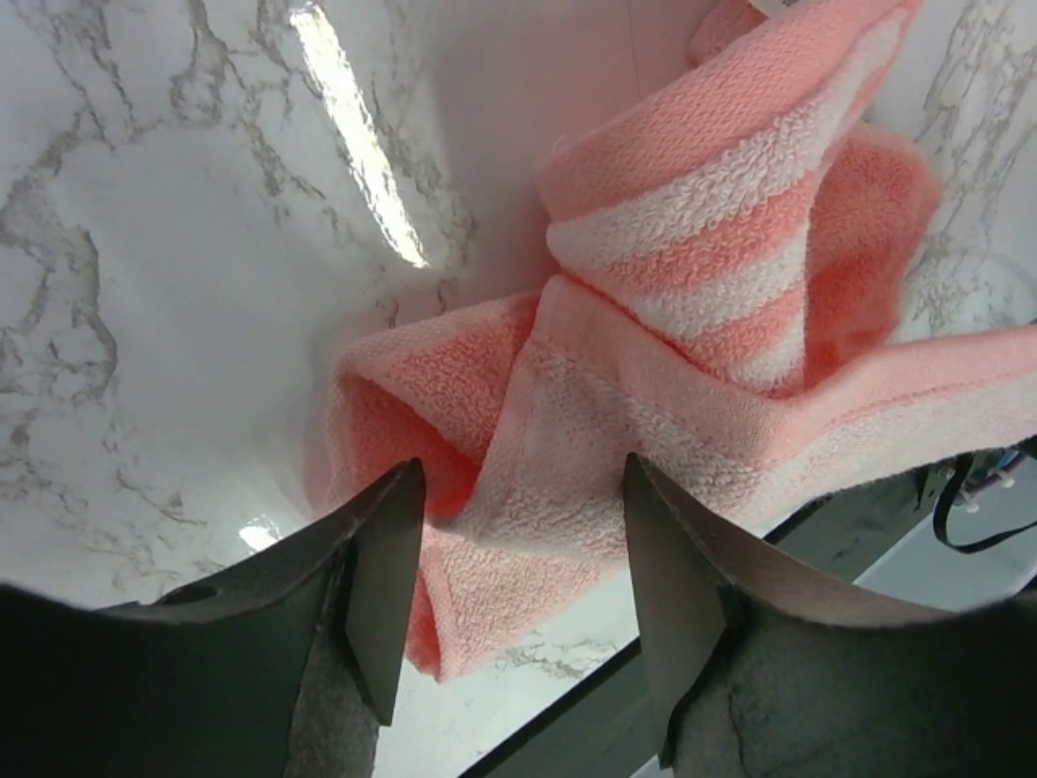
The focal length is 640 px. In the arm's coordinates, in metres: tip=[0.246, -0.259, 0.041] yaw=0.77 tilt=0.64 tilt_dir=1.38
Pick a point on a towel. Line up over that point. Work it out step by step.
Towel: at (736, 227)
Spot straight below the gripper: (520, 470)
Error right in the image ≈ 0.039 m
Error up in the image ≈ 0.056 m
Image right, in the arm's axes = (cos(yaw), sin(yaw)) = (cos(0.77), sin(0.77)) = (0.718, 0.696)
Image up, in the arm's axes = (-sin(yaw), cos(yaw)) = (-0.696, 0.718)
Move = error right × image right + error up × image up = 0.039 × (0.718, 0.696) + 0.056 × (-0.696, 0.718) = (-0.011, 0.067) m
Target = tip + move = (0.246, -0.259) + (-0.011, 0.067) = (0.235, -0.192) m
Distance to move = √((-0.011)² + 0.067²) = 0.068 m
Already lined up (within 0.02 m)? 0.068 ≥ 0.02, so no
